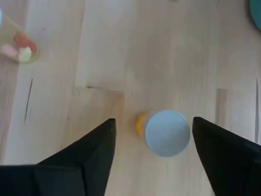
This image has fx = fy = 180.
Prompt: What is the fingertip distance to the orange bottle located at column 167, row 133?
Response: Approximately 0.016m.

